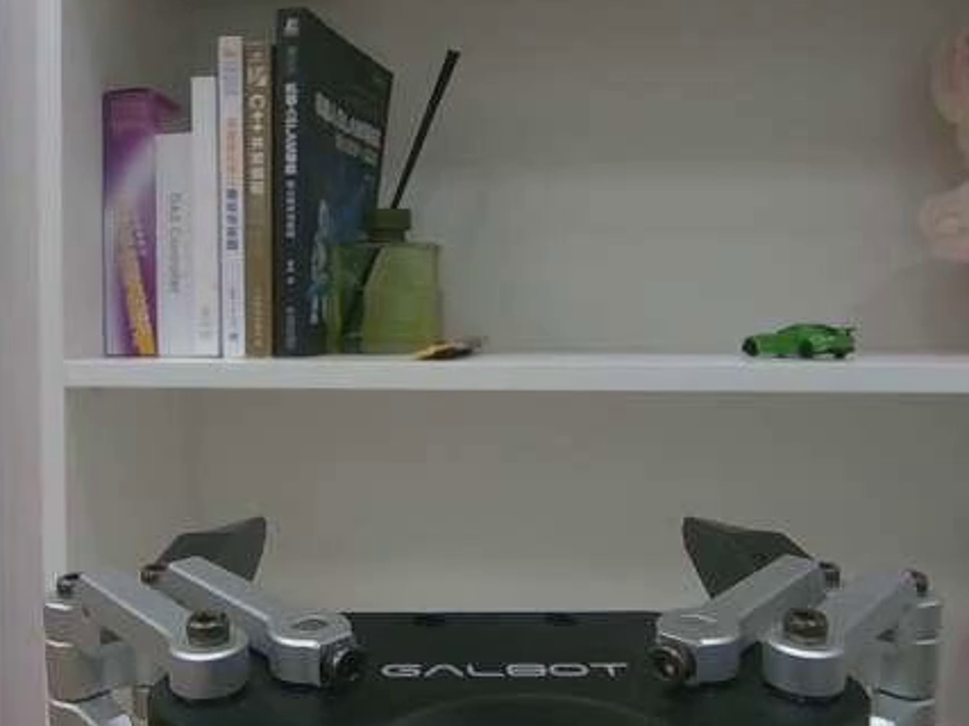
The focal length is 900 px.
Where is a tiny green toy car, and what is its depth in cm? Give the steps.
Position in the image: (806, 341)
Edges: (745, 341), (854, 341)
Size in pixels = 854 - 745 = 109 px
True size ≈ 7.4 cm
Depth = focal length * true size / size in pixels = 900 * 7.4 / 109 = 61.1 cm
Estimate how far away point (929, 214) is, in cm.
67.4
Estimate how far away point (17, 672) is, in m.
0.902
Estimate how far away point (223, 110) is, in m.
0.663
